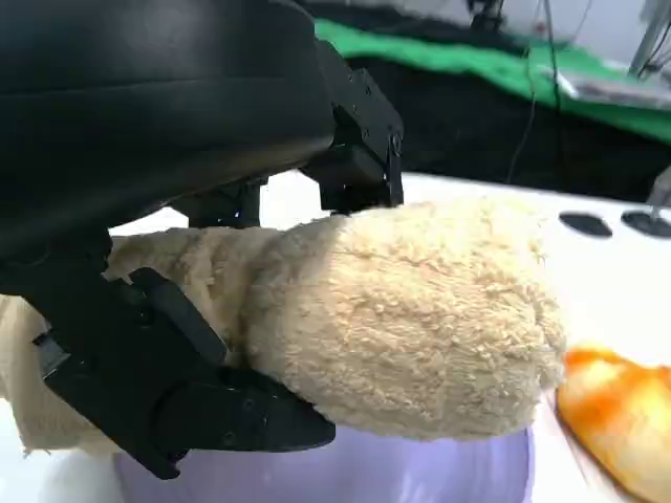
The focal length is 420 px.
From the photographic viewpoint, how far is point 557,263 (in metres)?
0.344

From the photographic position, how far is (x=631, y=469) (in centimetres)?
17.8

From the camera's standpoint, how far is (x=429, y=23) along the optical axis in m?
0.975

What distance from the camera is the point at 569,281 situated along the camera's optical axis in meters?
0.323

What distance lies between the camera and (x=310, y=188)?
16.60 inches

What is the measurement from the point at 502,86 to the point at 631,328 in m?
0.530

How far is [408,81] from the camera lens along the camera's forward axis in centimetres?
68.8

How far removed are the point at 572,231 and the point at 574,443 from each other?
0.257m

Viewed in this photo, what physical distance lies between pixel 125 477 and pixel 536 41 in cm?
145.7

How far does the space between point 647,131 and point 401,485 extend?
0.769 meters

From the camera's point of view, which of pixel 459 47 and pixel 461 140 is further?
pixel 459 47

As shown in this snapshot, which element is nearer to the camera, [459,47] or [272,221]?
[272,221]

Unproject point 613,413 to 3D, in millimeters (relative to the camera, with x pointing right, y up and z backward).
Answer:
(127, -75, -190)

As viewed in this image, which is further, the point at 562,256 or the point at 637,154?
the point at 637,154

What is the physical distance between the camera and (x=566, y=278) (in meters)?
0.327

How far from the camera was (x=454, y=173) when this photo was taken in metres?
0.743

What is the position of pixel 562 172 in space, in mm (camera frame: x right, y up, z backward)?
(392, 144, -727)
